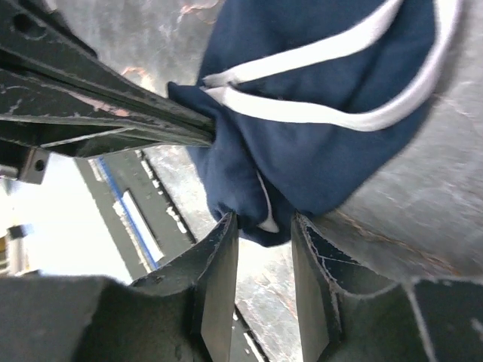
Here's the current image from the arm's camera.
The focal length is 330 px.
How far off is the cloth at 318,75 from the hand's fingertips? roughly 6.6 centimetres
